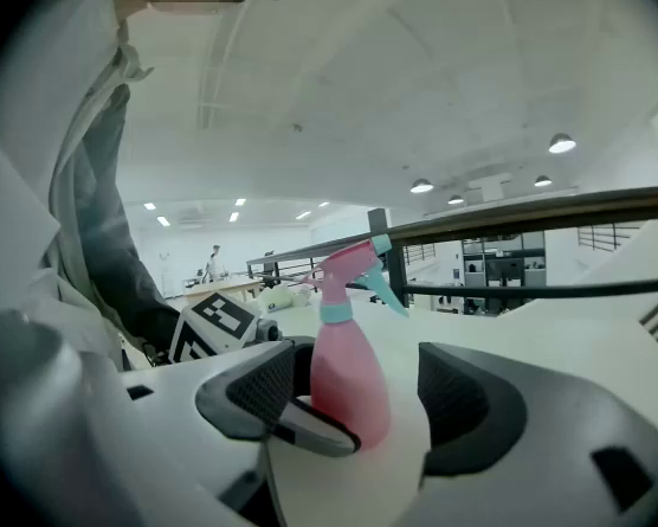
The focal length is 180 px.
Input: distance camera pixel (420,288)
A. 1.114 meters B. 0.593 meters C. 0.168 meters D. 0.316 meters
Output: B. 0.593 meters
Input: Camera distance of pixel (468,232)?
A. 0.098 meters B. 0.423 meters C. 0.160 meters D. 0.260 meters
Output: B. 0.423 meters
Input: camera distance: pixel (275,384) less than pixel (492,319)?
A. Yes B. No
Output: A. Yes
